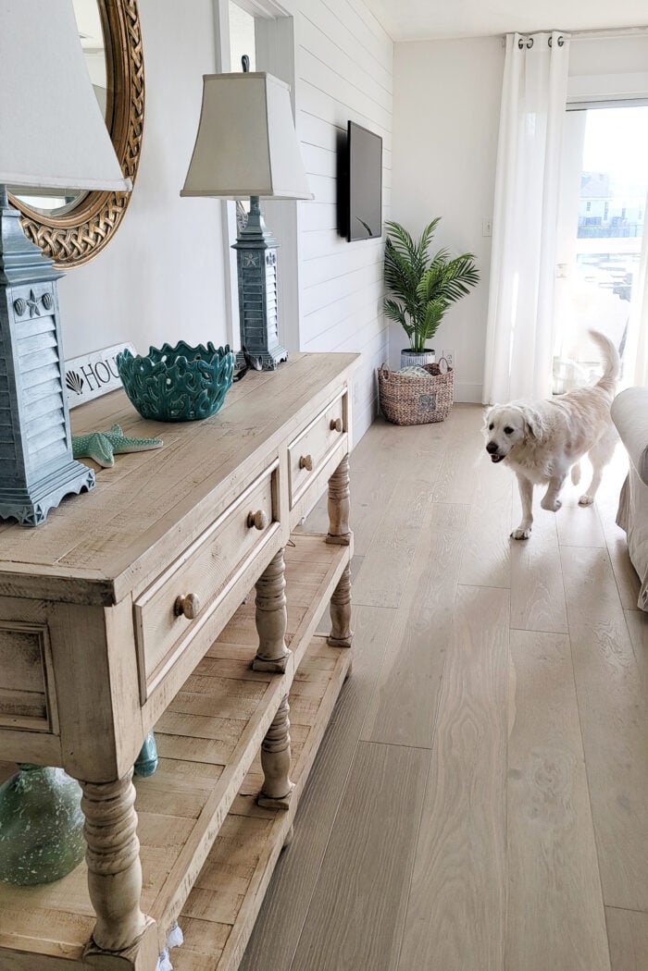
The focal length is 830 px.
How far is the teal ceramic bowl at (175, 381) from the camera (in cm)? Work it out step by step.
Edges: (117, 370), (234, 370)
Actual size ≈ 20.0 cm
Size in pixels = 234 − 117 = 117 px
Depth = focal length × actual size / size in pixels = 830 × 20.0 / 117 = 141.9 cm
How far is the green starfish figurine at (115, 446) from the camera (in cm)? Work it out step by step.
Edges: (76, 459), (159, 438)
Actual size ≈ 12.7 cm
Size in pixels = √((159 − 76)² + (459 − 438)²) = 86 px
Depth = focal length × actual size / size in pixels = 830 × 12.7 / 86 = 122.6 cm
